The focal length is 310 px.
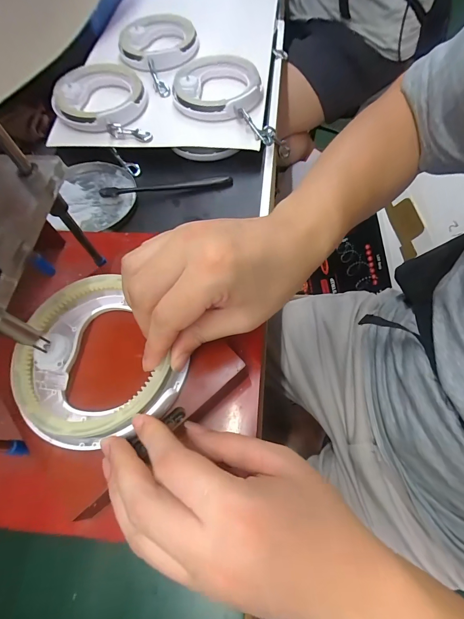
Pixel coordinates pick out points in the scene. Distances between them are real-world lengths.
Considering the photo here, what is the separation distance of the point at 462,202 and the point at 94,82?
2.420 ft

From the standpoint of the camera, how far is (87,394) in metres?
0.242

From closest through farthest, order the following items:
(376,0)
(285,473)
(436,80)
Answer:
1. (285,473)
2. (436,80)
3. (376,0)

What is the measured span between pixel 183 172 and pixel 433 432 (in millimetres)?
454

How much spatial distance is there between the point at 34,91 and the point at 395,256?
82.9cm

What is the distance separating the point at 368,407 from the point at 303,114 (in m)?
0.791

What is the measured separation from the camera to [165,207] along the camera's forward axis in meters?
0.425

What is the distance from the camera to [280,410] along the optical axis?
0.657m

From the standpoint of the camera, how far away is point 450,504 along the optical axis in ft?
1.057

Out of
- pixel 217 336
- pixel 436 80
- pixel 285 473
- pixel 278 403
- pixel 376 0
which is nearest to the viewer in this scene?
pixel 285 473

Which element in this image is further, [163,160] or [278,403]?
[278,403]

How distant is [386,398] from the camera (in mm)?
376

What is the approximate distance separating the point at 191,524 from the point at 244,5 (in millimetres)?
972

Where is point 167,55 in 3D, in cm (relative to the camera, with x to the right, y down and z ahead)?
(-9.8, -39.4, 51.2)

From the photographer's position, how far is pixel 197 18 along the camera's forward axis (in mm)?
774

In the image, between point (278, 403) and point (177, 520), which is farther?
point (278, 403)

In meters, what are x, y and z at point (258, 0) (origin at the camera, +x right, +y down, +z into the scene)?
(0.061, -0.682, 0.722)

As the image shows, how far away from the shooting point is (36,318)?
25.2cm

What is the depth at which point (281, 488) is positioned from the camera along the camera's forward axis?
0.530ft

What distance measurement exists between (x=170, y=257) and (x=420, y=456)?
13.54 inches

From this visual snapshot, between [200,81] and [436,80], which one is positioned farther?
[200,81]

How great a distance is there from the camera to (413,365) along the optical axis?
34.2 cm

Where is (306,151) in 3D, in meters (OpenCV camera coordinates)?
(0.233, -0.485, 0.971)
